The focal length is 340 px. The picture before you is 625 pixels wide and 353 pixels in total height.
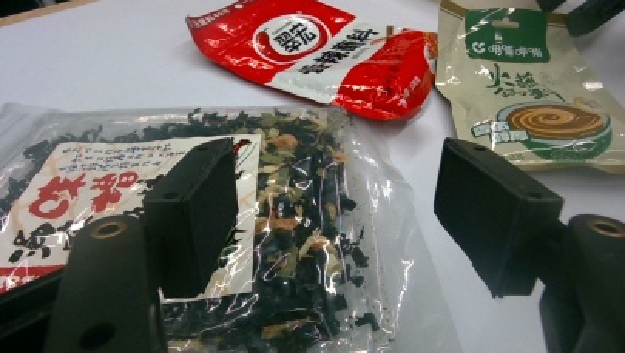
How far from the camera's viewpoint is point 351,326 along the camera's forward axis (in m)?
0.137

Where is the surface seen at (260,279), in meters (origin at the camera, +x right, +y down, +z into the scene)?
(-0.022, 0.043, 0.141)

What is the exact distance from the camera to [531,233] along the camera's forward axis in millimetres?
76

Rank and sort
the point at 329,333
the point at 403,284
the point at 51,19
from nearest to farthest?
the point at 329,333 → the point at 403,284 → the point at 51,19

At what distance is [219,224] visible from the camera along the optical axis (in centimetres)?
9.3

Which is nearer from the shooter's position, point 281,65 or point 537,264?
point 537,264

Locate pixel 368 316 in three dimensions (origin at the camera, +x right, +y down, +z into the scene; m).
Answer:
(0.023, 0.059, 0.140)

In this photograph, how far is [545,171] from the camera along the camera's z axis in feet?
0.714

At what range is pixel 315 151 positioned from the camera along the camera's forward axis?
0.195 meters

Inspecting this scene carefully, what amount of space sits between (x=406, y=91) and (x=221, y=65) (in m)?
0.153

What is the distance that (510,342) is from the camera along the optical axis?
15.0 centimetres

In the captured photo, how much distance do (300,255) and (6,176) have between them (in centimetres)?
17.1

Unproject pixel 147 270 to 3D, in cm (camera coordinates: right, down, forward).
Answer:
(-3.1, 1.7, 6.2)

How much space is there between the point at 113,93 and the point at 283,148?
0.163m

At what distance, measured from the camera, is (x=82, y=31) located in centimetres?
32.7

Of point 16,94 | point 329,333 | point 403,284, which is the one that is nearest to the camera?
point 329,333

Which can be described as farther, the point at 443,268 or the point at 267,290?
the point at 443,268

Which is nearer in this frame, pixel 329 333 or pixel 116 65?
pixel 329 333

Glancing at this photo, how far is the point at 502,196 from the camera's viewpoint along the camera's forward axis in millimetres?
79

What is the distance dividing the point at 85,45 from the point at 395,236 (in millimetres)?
325

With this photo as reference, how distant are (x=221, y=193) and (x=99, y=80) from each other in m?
0.247

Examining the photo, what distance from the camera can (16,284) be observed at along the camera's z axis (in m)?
0.141

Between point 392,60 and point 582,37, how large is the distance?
23.6 cm
